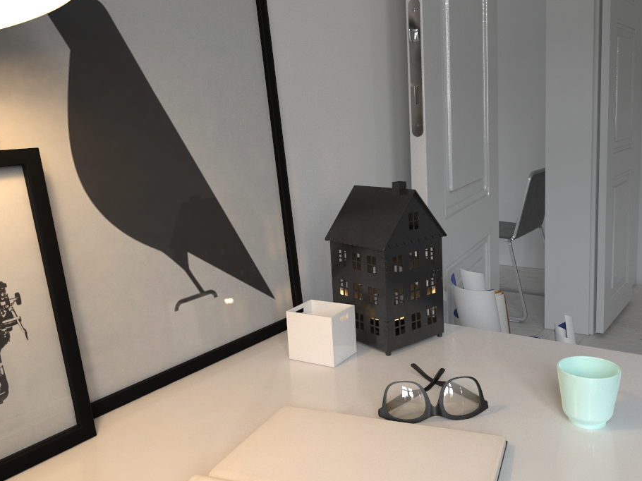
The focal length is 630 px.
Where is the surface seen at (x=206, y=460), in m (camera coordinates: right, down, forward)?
(-0.12, 0.23, 0.66)

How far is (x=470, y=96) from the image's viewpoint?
5.13ft

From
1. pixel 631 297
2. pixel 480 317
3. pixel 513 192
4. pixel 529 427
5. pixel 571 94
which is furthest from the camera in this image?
pixel 513 192

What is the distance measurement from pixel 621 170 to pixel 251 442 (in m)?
3.00

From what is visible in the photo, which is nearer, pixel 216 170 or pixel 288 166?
pixel 216 170

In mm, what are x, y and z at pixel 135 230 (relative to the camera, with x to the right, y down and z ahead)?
(-245, -14, 824)

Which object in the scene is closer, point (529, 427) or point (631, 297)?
point (529, 427)

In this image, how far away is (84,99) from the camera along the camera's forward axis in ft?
2.51

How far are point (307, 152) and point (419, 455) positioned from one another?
2.37 feet

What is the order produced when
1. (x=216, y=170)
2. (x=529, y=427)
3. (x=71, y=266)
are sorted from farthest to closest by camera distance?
(x=216, y=170)
(x=71, y=266)
(x=529, y=427)

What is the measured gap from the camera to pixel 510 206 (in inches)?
177

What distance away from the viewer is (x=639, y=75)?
3.67 meters

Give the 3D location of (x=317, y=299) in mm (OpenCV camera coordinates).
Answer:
(-8, 120, 1278)

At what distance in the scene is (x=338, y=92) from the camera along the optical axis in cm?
129

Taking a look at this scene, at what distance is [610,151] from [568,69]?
44 cm

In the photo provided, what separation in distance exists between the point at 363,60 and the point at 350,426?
0.90 meters

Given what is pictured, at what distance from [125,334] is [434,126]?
792 mm

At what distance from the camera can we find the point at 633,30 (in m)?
3.17

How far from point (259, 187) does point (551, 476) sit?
0.61 m

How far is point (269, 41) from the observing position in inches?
40.2

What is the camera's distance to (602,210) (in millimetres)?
2948

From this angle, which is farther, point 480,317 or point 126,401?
point 480,317

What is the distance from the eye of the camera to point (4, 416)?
651mm
